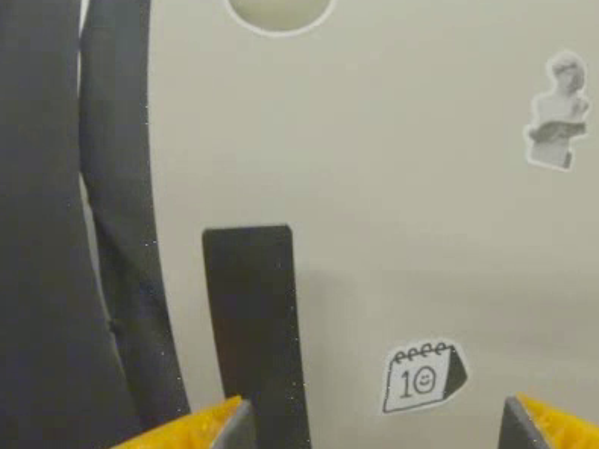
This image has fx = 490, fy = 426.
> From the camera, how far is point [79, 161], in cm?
Maybe 102.8 cm.
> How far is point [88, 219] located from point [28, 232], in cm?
Approximately 16.3 cm.
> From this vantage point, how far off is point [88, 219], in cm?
That's 104.3 cm.
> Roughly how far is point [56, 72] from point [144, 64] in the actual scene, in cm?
Roughly 20.9 cm in a straight line.
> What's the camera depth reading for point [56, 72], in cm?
93.5 cm or so.
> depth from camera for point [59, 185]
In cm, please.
It's 96.3 cm away.
